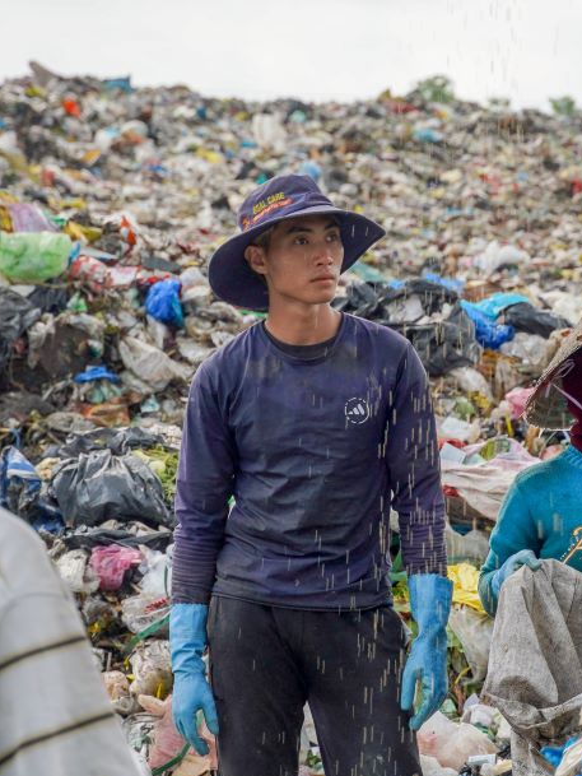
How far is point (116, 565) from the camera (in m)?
5.85
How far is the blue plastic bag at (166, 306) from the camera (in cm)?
917.2
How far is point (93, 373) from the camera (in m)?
8.46
